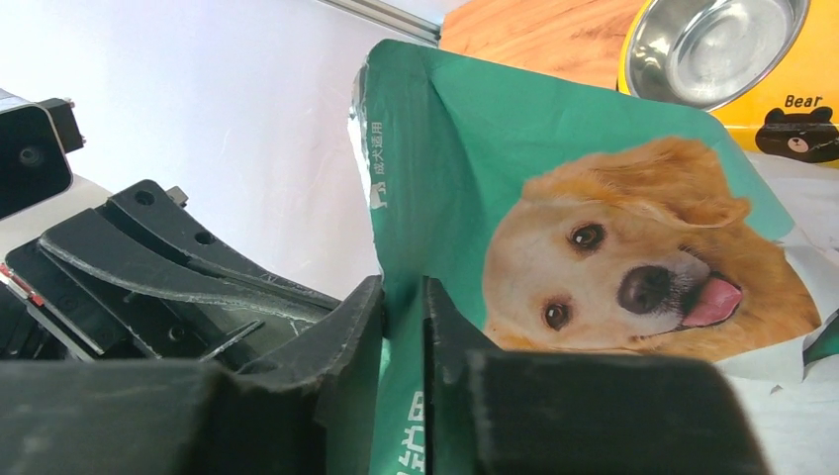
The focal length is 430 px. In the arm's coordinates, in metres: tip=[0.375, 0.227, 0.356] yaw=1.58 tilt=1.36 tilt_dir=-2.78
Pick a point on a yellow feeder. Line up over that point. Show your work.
Yellow feeder: pixel (726, 56)
Spot straight below the gripper: (511, 297)
Error right in the picture ≈ 0.006 m
Error up in the picture ≈ 0.231 m
Picture right, in the arm's axes = (cos(yaw), sin(yaw)) = (cos(1.58), sin(1.58)) = (-0.009, 1.000)
Picture up, in the arm's axes = (-sin(yaw), cos(yaw)) = (-1.000, -0.009)
Move = error right × picture right + error up × picture up = 0.006 × (-0.009, 1.000) + 0.231 × (-1.000, -0.009) = (-0.231, 0.004) m
Target = tip + move = (0.375, 0.227) + (-0.231, 0.004) = (0.144, 0.231) m
Length of the move = √((-0.231)² + 0.004²) = 0.231 m
Lined up already (within 0.02 m)? 0.231 ≥ 0.02, so no
